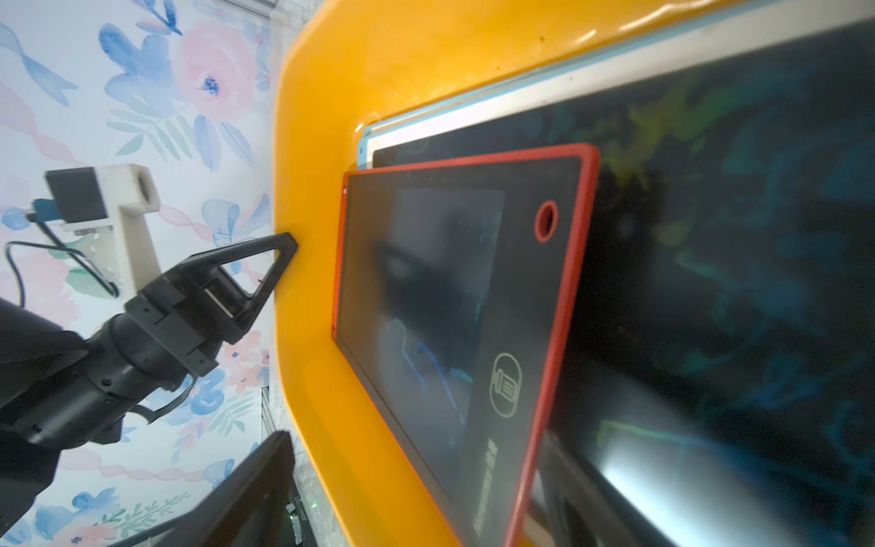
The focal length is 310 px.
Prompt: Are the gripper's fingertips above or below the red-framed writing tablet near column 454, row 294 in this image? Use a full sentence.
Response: In the image, the gripper's fingertips are below the red-framed writing tablet near column 454, row 294.

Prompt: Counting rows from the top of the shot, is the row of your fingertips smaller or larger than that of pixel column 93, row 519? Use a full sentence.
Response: The row number is smaller for the fingertips.

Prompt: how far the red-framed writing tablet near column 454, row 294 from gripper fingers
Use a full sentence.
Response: The gap from the gripper tips to the red-framed writing tablet near column 454, row 294 is around 6.6 cm.

